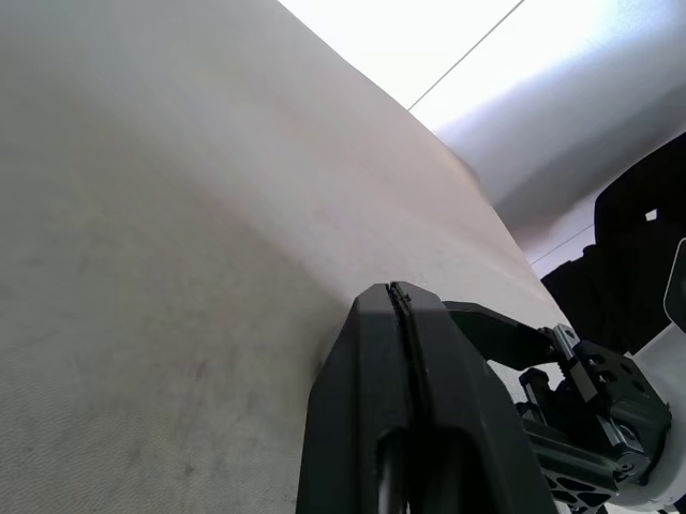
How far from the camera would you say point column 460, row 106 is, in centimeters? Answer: Roughly 74.0 cm.
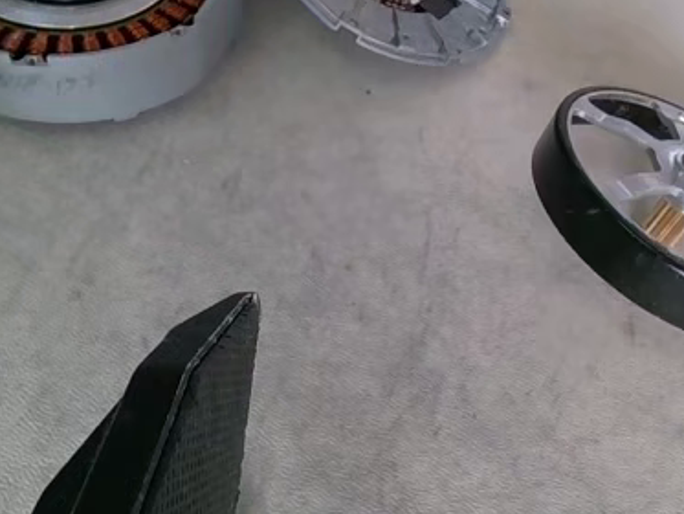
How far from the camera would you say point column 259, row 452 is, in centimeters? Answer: Roughly 16.5 cm.
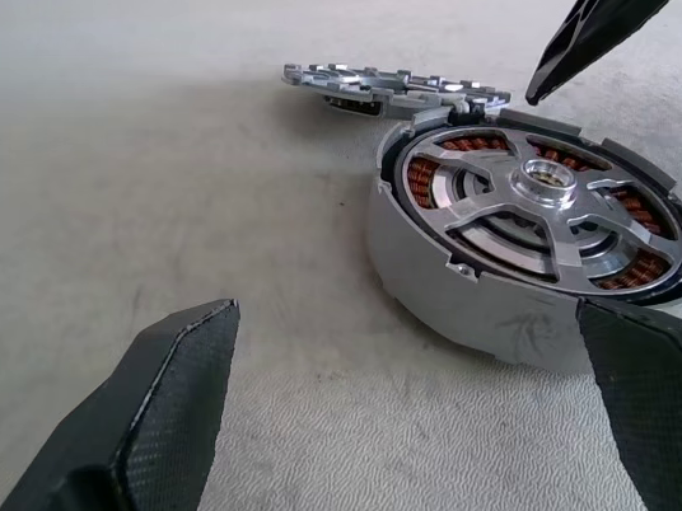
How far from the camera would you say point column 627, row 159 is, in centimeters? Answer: Roughly 14.4 cm.
